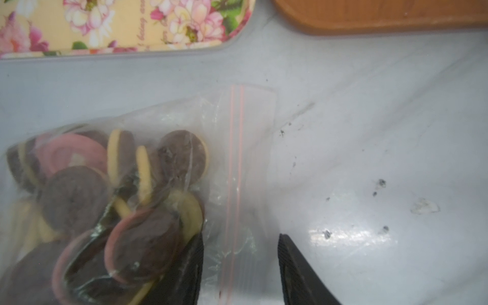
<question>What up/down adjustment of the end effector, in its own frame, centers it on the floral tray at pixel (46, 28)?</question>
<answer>104 millimeters up.</answer>
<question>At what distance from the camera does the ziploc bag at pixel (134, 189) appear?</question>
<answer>84 millimeters.</answer>
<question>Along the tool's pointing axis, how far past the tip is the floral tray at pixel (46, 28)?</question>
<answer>72 millimeters.</answer>
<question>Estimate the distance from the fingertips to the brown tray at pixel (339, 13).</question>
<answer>128 millimeters.</answer>
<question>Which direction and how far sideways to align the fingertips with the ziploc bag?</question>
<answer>53 millimeters to the left.</answer>
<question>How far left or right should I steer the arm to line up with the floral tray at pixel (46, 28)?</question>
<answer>128 millimeters to the left.</answer>
